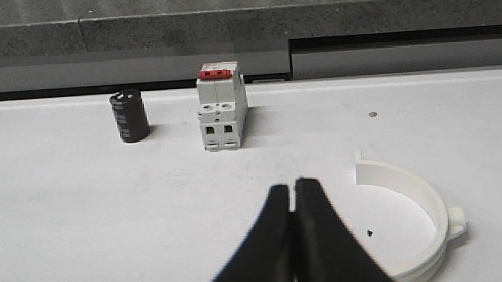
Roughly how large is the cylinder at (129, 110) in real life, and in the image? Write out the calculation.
Physical size ~ 5.3 cm
Opposite edges: (123, 90), (138, 140)
Apparent size = sqrt((138 - 123)**2 + (140 - 90)**2) = 52 px
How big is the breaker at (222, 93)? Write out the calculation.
Physical size ~ 8.3 cm
Opposite edges: (221, 62), (224, 147)
Apparent size = sqrt((224 - 221)**2 + (147 - 62)**2) = 85 px
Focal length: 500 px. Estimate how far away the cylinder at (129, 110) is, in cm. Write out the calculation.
Depth = focal length * physical size / apparent size = 500 * 5.3 / 52 = 51.0 cm
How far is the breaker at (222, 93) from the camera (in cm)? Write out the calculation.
Depth = focal length * physical size / apparent size = 500 * 8.3 / 85 = 48.8 cm
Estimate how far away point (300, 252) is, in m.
0.090
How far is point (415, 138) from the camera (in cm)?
46.5
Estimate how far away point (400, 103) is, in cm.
52.6
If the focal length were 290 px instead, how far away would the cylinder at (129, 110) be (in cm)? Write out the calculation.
Depth = focal length * physical size / apparent size = 290 * 5.3 / 52 = 29.6 cm
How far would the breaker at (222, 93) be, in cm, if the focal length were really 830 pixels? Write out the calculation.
Depth = focal length * physical size / apparent size = 830 * 8.3 / 85 = 81.0 cm
